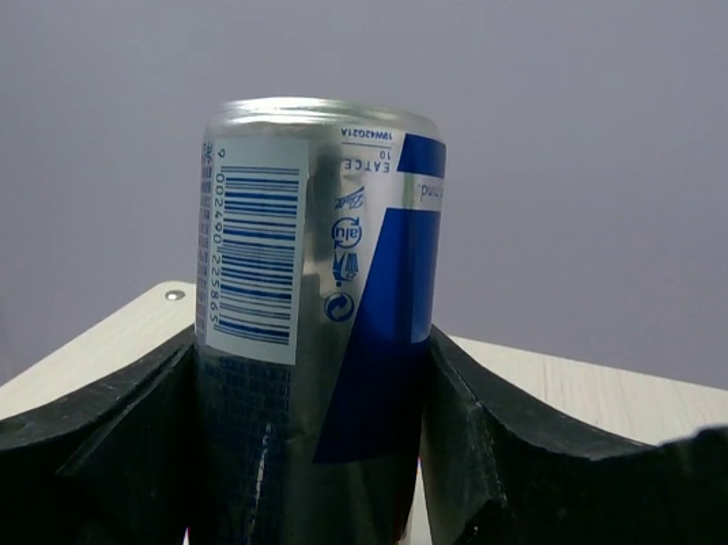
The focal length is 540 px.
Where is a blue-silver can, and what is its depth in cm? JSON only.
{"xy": [323, 188], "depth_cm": 9.6}
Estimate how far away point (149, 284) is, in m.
0.586
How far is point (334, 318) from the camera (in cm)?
9.9
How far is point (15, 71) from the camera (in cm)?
53.6
